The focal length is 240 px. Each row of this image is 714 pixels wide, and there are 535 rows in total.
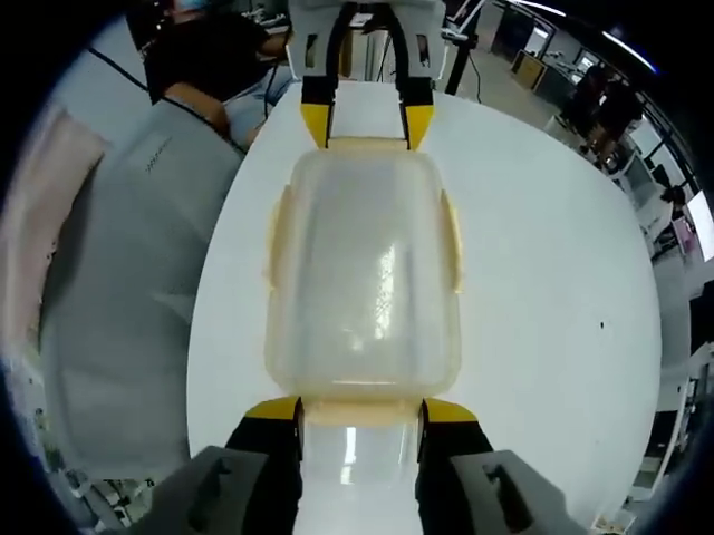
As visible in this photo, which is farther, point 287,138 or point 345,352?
point 287,138

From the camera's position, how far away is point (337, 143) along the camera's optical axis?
16.0 centimetres

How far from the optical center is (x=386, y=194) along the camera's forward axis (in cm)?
19.2

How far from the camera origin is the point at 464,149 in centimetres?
30.1

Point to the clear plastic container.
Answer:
(363, 268)

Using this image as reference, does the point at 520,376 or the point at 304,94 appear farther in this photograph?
the point at 520,376

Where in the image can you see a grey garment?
(123, 290)

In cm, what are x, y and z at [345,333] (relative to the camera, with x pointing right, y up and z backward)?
(-1.0, -3.6, -16.7)

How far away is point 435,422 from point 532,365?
0.22 m

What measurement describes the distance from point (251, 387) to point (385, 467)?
15.2 centimetres

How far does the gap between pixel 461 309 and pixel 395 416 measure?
154 mm

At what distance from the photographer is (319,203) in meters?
0.19

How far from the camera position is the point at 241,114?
0.53 meters

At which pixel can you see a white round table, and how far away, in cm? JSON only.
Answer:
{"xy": [547, 290], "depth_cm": 23.8}

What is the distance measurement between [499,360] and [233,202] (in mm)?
364

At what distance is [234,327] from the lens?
21.1 centimetres

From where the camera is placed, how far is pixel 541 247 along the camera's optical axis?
256 millimetres

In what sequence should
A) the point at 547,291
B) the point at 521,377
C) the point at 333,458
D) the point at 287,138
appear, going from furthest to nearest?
the point at 287,138, the point at 547,291, the point at 521,377, the point at 333,458

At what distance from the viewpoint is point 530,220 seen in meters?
0.27

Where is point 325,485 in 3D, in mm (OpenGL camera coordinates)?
(-33, -198, -167)
